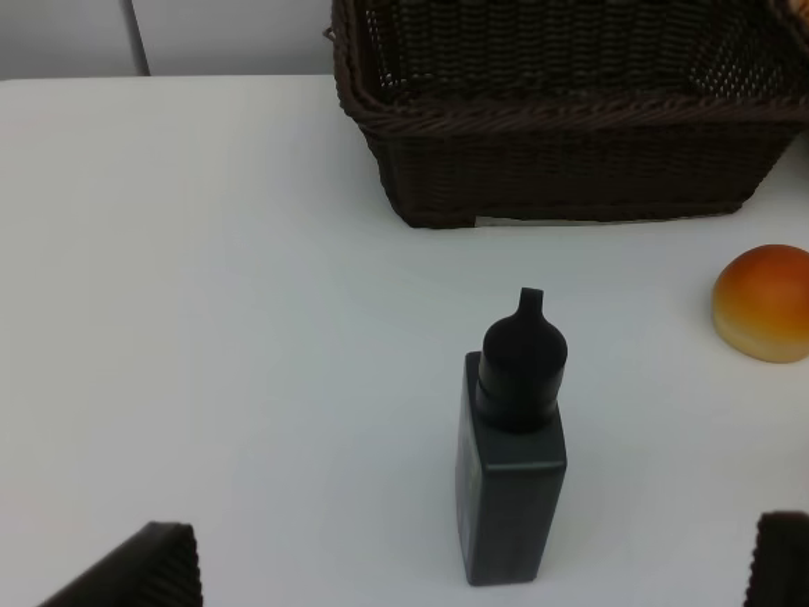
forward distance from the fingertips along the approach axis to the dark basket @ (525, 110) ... 36.3 centimetres
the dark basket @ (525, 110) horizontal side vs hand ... right
